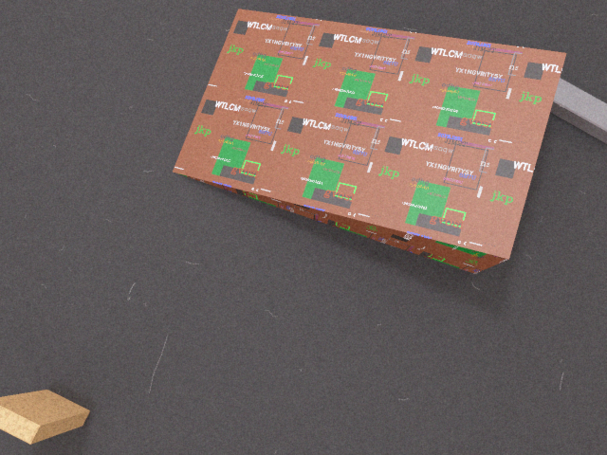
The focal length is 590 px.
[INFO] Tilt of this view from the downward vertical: 11 deg
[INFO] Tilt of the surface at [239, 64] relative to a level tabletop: 17 deg
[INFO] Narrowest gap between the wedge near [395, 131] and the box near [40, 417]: 0.15 meters
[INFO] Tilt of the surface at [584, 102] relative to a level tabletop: 0 deg
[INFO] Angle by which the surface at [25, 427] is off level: 1 deg
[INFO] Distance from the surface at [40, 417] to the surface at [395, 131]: 0.24 meters
